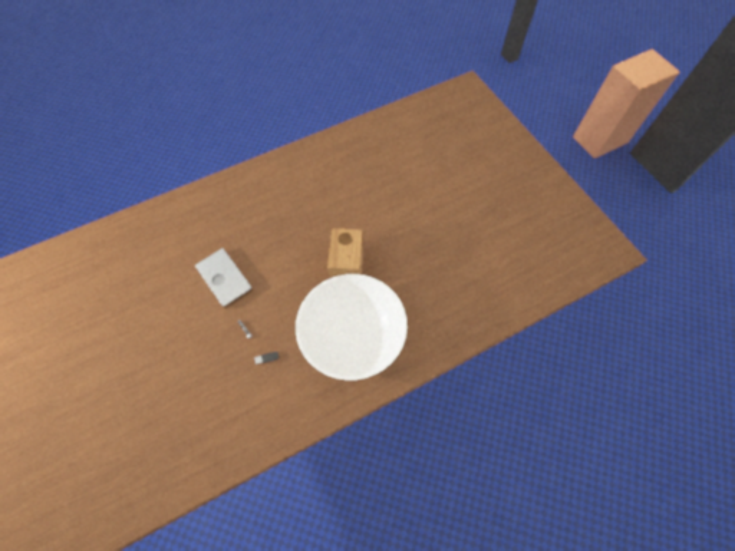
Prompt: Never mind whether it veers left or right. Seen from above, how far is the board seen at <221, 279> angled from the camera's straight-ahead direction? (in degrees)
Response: 36°

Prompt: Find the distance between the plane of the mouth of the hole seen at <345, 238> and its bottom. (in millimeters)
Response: 19 millimeters

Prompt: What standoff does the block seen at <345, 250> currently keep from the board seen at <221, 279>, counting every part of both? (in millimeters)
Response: 158 millimeters

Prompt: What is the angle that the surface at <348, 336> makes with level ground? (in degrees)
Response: 0°

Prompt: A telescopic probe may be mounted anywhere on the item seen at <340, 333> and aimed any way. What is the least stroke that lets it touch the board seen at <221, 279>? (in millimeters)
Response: 133 millimeters

